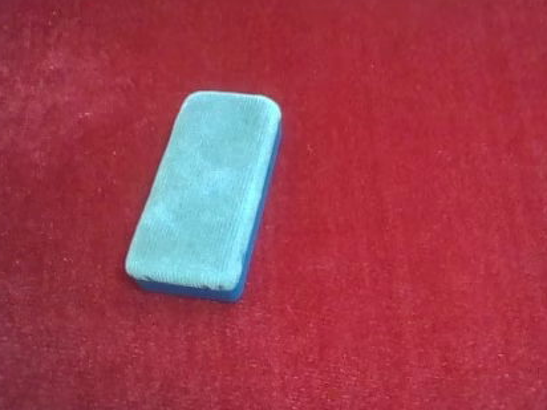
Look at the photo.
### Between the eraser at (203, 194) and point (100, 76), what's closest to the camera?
That would be the eraser at (203, 194).

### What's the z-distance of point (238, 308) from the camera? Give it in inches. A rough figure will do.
The depth is 16 inches.

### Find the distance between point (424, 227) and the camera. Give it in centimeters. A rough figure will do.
41 centimeters.

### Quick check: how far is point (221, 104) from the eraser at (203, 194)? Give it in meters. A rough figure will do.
Around 0.06 meters.

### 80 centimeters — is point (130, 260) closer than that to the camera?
Yes.

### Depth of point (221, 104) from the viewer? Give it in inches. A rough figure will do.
Somewhere near 17 inches.

